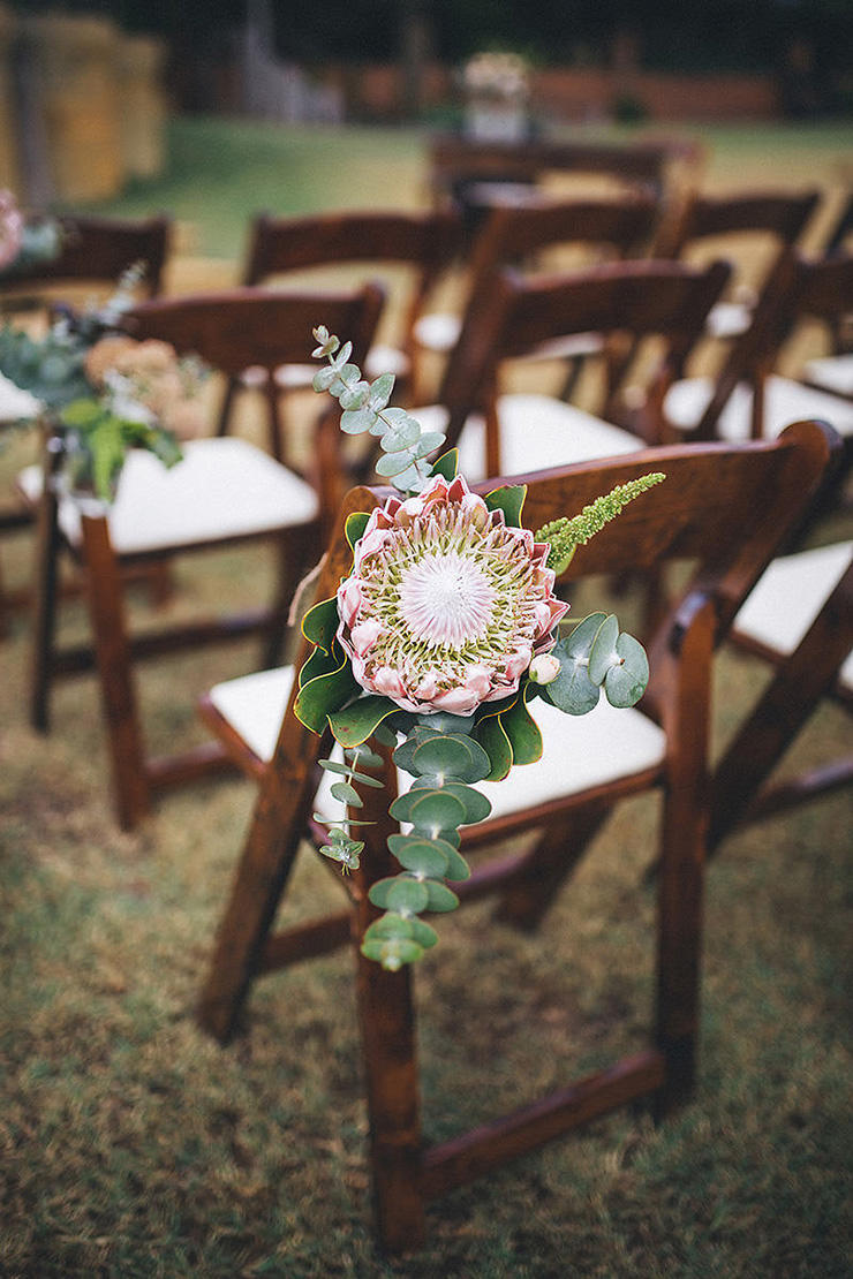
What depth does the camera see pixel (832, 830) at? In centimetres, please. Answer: Around 187.9 cm.
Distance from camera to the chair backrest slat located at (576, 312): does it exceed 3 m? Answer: No.
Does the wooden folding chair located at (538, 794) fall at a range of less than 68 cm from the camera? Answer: No.
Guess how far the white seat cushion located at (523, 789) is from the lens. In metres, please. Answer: About 1.255 m from the camera.
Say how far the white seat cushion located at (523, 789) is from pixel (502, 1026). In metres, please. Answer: Around 0.434 m.
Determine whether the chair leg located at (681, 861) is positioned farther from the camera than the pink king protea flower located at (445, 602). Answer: Yes.
